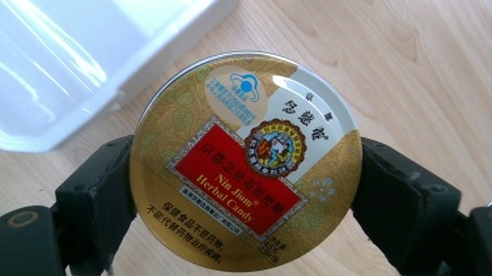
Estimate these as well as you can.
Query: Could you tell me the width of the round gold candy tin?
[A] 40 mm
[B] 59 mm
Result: [B]
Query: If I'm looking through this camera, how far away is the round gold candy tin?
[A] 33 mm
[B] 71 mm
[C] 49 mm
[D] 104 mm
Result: [B]
